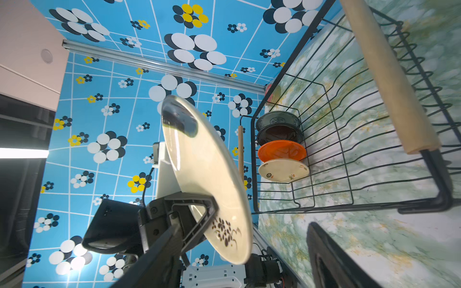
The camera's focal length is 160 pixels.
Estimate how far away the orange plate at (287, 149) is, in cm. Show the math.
True size ≈ 14.1 cm
Opposite edges: (258, 151), (305, 149)
Size in the image = sqrt((305 - 258)^2 + (151 - 149)^2) = 47 px
Distance from the camera = focal length * true size / size in the image = 160 * 14.1 / 47 = 48.0 cm
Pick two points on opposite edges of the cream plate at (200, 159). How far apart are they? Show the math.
True size ≈ 15.7 cm
Opposite edges: (173, 96), (244, 262)
Size in the image = sqrt((244 - 173)^2 + (262 - 96)^2) = 181 px
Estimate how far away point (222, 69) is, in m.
0.83
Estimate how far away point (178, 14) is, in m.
0.54
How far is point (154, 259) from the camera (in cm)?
7.1
